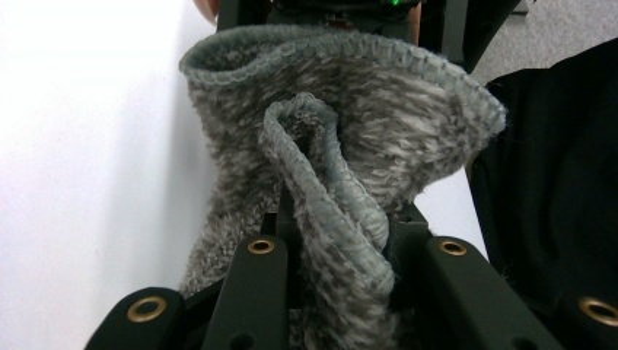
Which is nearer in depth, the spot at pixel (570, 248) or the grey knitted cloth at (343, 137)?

The grey knitted cloth at (343, 137).

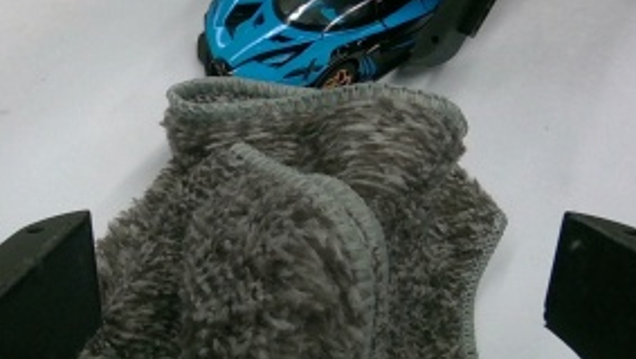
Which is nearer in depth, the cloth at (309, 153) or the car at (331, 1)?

The cloth.

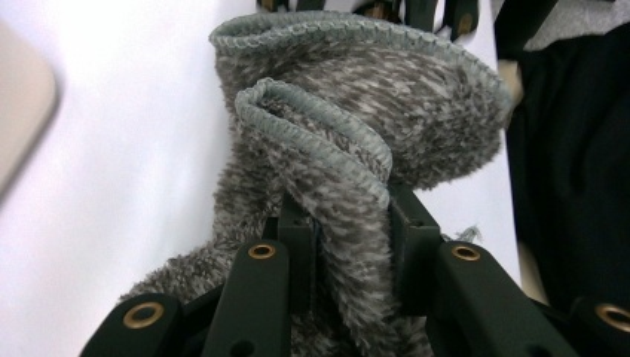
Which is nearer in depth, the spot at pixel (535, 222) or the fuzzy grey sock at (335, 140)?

The fuzzy grey sock at (335, 140).

